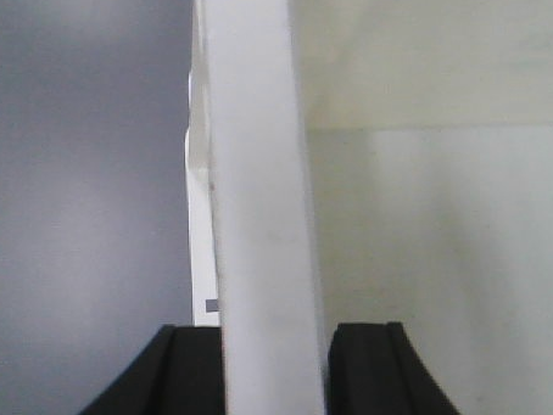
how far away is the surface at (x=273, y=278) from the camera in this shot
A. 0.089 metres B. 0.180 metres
A. 0.089 metres
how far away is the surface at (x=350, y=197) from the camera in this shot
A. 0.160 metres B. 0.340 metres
B. 0.340 metres
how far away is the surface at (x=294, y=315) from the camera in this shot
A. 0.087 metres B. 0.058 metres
A. 0.087 metres
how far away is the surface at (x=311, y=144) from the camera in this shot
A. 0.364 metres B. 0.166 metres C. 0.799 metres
A. 0.364 metres
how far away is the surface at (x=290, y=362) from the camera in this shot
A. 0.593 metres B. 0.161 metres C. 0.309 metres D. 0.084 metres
D. 0.084 metres
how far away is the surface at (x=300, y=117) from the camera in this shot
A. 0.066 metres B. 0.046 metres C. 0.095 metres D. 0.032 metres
C. 0.095 metres
